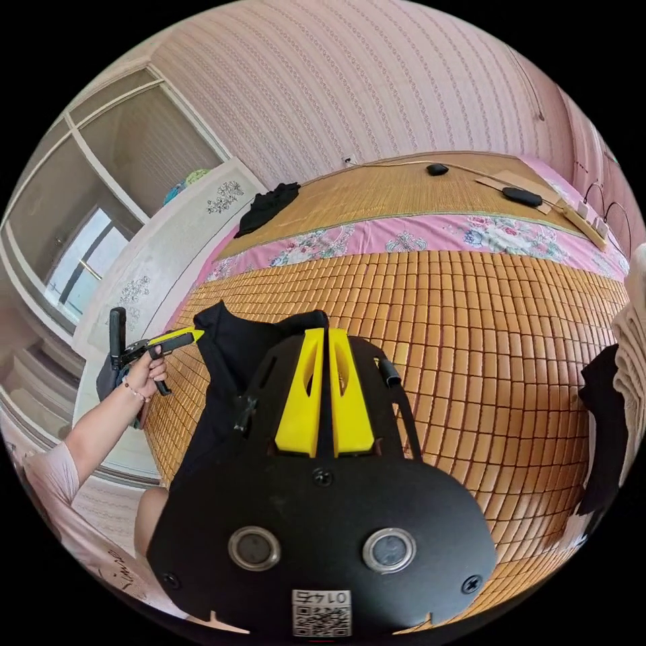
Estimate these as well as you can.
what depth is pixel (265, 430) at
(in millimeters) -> It's roughly 61 mm from the lens.
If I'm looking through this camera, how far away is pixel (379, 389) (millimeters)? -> 76 mm, roughly.
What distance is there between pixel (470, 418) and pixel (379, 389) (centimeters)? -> They're about 23 cm apart.
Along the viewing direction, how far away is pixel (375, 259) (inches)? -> About 17 in from the camera.
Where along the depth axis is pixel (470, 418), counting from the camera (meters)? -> Roughly 0.19 m from the viewpoint.
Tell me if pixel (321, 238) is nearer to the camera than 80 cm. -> Yes.
